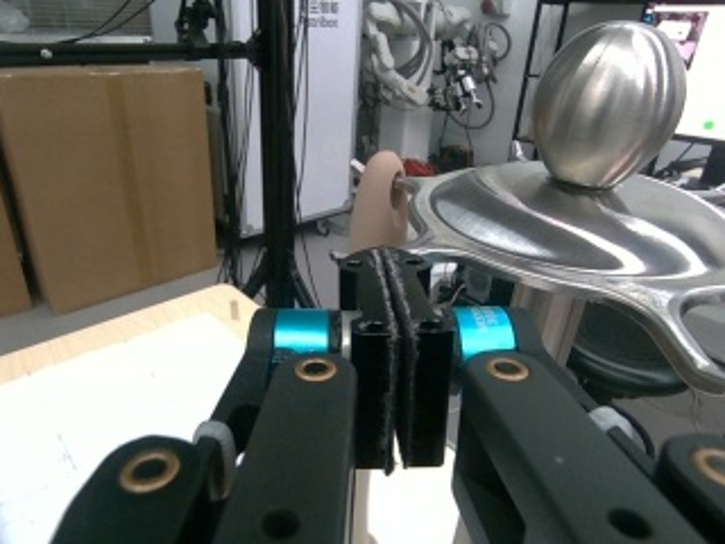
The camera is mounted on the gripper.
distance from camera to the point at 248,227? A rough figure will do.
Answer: 2.3 m
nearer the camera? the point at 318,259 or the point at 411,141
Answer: the point at 318,259
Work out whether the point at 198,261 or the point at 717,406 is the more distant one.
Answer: the point at 198,261
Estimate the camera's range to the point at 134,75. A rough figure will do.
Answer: 1.8 m
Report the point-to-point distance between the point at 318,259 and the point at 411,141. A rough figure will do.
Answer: 1.2 m
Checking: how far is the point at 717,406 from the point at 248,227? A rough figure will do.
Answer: 1.9 m
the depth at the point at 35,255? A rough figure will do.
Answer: 1.8 m
